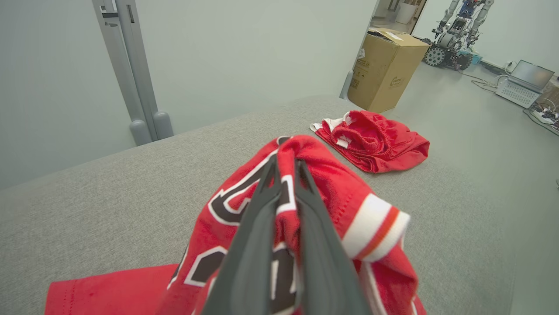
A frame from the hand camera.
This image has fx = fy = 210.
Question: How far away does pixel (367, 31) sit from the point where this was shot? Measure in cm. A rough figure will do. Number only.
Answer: 86

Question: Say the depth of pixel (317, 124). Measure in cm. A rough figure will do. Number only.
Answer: 36

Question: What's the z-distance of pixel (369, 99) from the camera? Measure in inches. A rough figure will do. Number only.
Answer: 40

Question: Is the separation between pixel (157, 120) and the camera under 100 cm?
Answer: Yes

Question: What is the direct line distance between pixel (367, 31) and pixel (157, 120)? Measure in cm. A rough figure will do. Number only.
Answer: 85

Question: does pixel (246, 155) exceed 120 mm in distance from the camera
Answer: Yes

